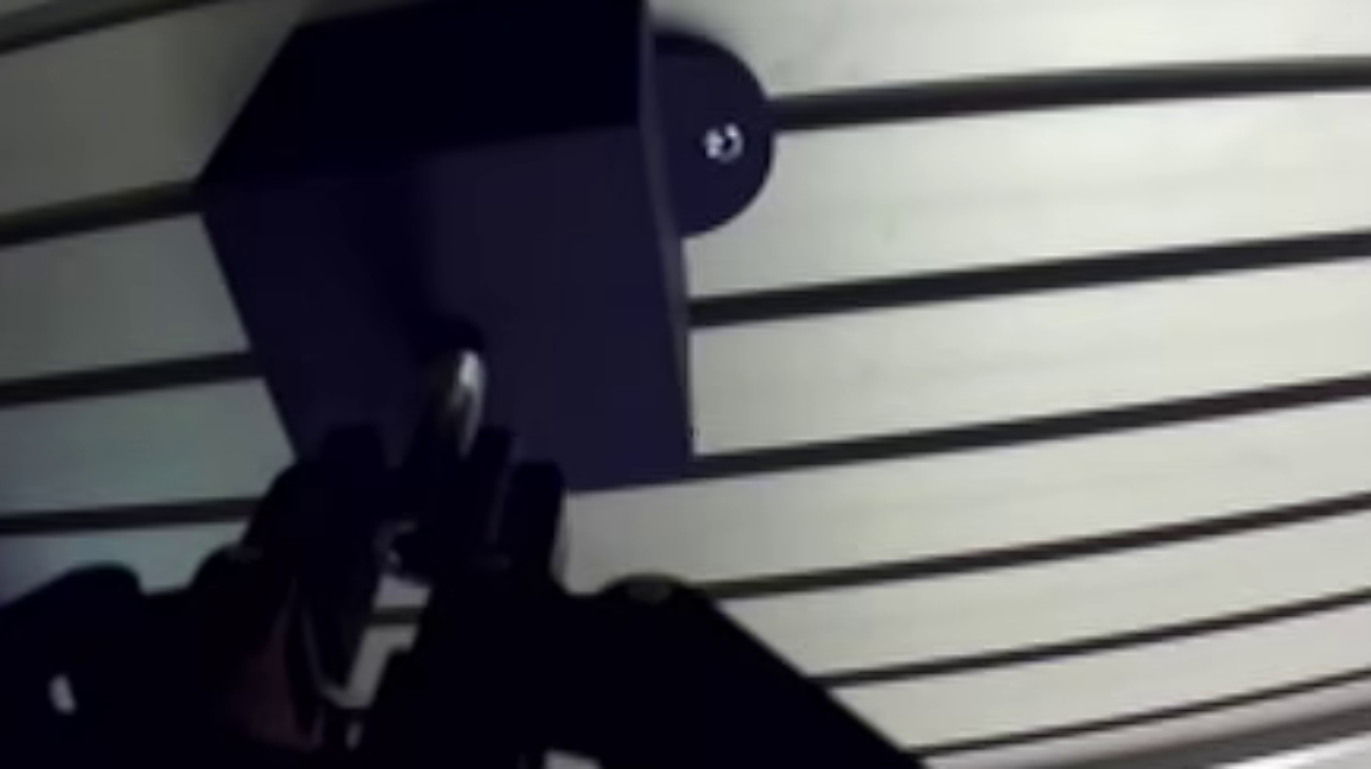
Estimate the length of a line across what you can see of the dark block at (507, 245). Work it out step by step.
Actual size ~ 7.5 cm
Edge pixels: (229, 285), (671, 222)
Apparent size = sqrt((671 - 229)**2 + (285 - 222)**2) = 446 px
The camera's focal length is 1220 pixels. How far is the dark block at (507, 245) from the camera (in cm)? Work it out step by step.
Distance from the camera = focal length * actual size / apparent size = 1220 * 7.5 / 446 = 20.5 cm
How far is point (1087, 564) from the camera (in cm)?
34.5
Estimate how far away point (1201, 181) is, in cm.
26.4
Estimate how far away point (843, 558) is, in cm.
34.1
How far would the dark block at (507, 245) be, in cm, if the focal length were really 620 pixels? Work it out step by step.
Distance from the camera = focal length * actual size / apparent size = 620 * 7.5 / 446 = 10.4 cm
